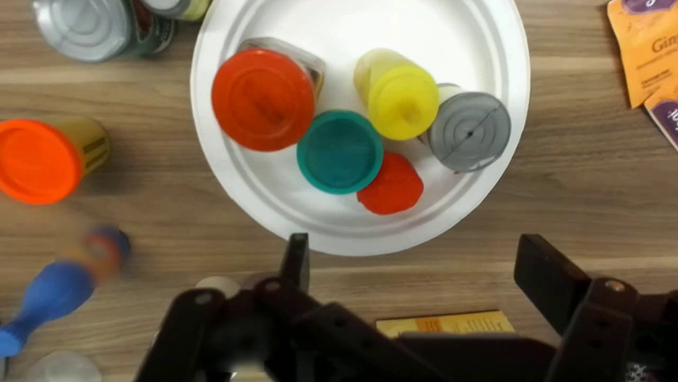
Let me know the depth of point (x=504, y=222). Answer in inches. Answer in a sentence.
The camera sees point (x=504, y=222) at a depth of 12.1 inches.
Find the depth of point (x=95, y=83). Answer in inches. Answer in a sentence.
In camera coordinates, point (x=95, y=83) has a depth of 10.2 inches.
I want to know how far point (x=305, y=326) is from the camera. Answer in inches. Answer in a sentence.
Point (x=305, y=326) has a depth from the camera of 3.6 inches.
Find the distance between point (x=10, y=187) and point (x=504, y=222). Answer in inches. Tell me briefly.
Straight-line distance, point (x=10, y=187) to point (x=504, y=222): 13.2 inches.
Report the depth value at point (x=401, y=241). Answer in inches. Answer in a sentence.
Looking through the camera, point (x=401, y=241) is about 11.3 inches away.
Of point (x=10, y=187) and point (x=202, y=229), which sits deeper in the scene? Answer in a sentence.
Between point (x=10, y=187) and point (x=202, y=229), the more distant from the lens is point (x=202, y=229).
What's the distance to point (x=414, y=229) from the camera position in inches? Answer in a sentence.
The estimated depth of point (x=414, y=229) from the camera is 11.2 inches.
